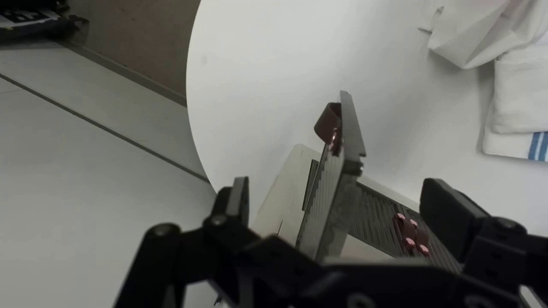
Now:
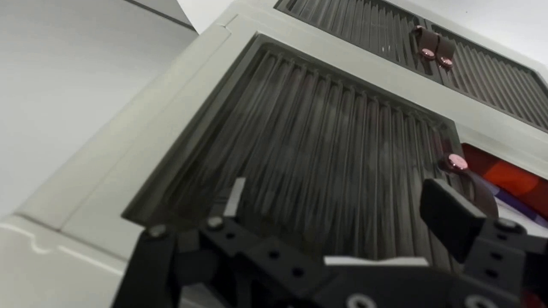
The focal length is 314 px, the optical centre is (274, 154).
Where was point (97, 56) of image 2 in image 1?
[126, 207]
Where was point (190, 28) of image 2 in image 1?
[204, 180]
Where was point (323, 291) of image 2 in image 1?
on the gripper
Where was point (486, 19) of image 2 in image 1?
hidden
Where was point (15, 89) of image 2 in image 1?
[55, 241]
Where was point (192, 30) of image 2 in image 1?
[206, 181]
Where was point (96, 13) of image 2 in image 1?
[128, 167]
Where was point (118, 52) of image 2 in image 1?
[144, 203]
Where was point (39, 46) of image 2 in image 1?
[79, 198]
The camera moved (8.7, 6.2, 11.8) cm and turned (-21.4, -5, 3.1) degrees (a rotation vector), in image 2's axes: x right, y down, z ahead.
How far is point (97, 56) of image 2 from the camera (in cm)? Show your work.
Same point in image 1: (126, 207)
Lens distortion: small
Without the rotation = (126, 207) rotated by (21.4, 5, -3.1) degrees = (158, 96)
Disparity in x = 158 - 97 = 61 px
Pixels from centre = 158 - 274 = -116 px
Depth = (focal length * move right - pixels from centre * move ahead) / disparity = (314 * 8.7 - (-116) * 11.8) / 61 = (2731.8 - (-1368.8)) / 61 = 4100.6 / 61 = 67.2 cm
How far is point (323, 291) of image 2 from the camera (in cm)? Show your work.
Same point in image 1: it moves with the camera, so can't triangulate
Estimated depth: about 7.6 cm
